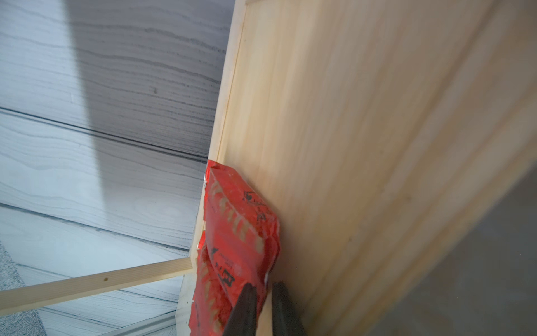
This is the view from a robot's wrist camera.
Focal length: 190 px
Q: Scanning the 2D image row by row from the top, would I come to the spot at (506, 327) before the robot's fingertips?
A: no
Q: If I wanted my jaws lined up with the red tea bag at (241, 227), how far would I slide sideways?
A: left by 0.012 meters
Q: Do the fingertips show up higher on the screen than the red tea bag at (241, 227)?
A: no
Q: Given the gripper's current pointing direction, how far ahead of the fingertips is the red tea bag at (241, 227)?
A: 0.010 meters
